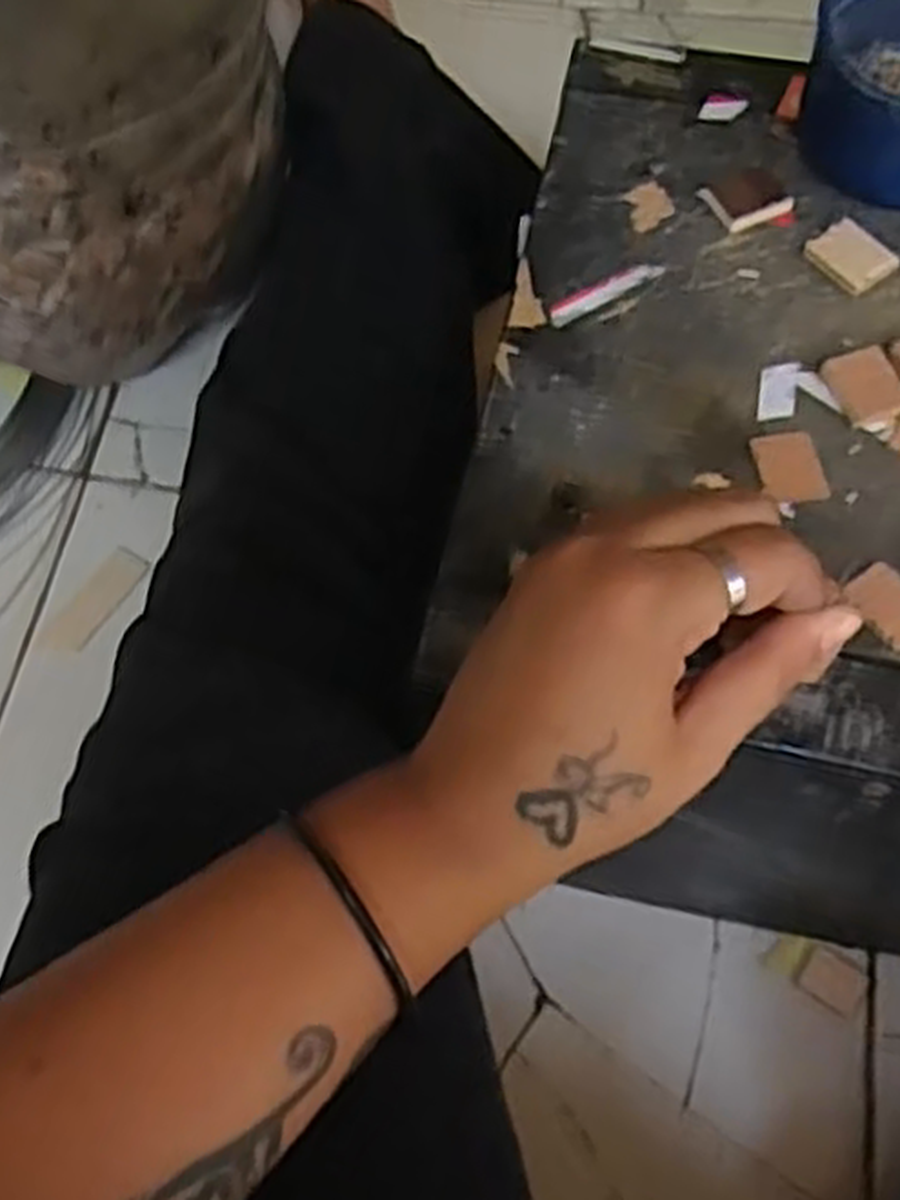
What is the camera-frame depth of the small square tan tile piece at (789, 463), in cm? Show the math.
Edges: (778, 432), (800, 503)
Physical span across the line of sight ≈ 2.3 cm
Apparent span = √((800 - 778)² + (503 - 432)²) = 74 px
Focal length ≈ 1150 px
Depth = focal length × physical span / apparent span = 1150 × 2.3 / 74 = 35.7 cm
